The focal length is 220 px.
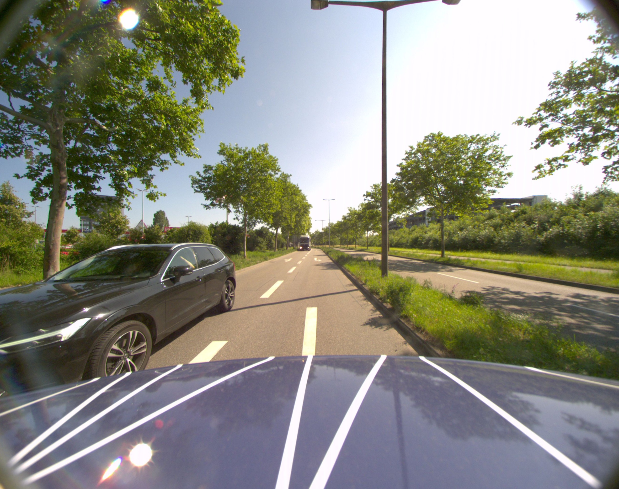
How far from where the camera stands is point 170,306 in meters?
3.17

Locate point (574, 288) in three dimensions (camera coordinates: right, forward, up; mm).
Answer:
(9683, 7983, -1506)

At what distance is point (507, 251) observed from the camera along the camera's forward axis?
25.1 m

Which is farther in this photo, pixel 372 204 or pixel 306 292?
pixel 372 204

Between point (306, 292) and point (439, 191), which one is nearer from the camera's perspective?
point (306, 292)

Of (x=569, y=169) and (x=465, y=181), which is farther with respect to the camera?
(x=465, y=181)

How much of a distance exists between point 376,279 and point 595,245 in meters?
22.0

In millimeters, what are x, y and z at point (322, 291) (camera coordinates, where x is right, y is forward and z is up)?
(411, 7626, -1576)

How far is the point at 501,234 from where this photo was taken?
2591cm

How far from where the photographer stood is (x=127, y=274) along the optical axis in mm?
3947

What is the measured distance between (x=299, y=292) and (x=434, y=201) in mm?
19304

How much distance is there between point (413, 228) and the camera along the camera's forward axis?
6249 cm

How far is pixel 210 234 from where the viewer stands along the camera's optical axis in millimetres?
28145

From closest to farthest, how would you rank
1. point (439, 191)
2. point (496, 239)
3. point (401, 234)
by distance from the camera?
point (439, 191) < point (496, 239) < point (401, 234)

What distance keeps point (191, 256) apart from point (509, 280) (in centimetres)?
1283

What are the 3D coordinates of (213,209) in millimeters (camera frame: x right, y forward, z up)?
(-8635, 19376, 3310)

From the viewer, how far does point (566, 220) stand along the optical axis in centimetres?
2059

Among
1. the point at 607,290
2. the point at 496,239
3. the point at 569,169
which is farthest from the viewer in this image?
the point at 496,239

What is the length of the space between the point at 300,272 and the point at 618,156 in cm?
1379

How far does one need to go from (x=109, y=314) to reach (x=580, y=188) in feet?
130

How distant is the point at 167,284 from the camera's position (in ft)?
10.4

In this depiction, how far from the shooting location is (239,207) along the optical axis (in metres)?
21.0

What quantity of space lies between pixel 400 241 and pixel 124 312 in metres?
61.1
